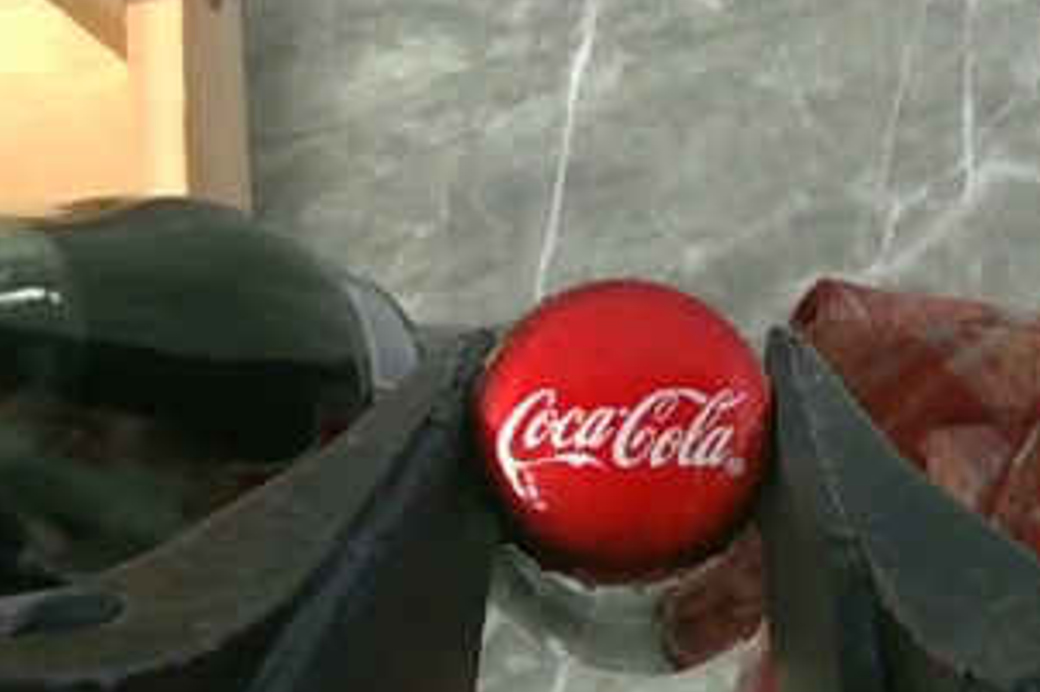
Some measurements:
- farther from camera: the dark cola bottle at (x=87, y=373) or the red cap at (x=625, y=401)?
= dark cola bottle
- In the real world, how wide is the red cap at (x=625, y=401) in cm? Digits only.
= 2.7
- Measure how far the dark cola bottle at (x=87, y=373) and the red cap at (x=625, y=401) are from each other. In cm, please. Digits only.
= 6.8
